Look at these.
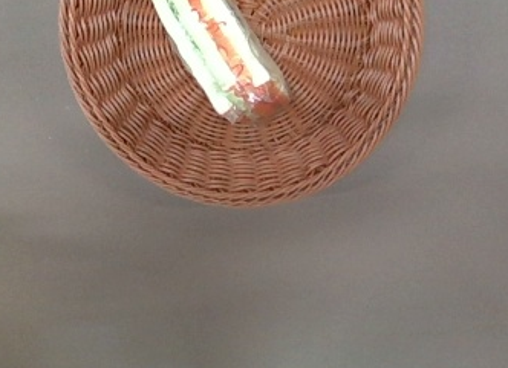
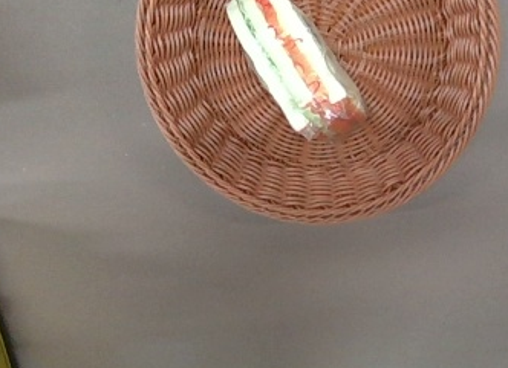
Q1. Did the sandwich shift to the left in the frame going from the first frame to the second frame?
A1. No

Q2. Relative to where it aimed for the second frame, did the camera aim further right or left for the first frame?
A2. Right

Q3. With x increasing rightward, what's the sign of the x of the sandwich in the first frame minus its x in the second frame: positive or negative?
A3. Negative

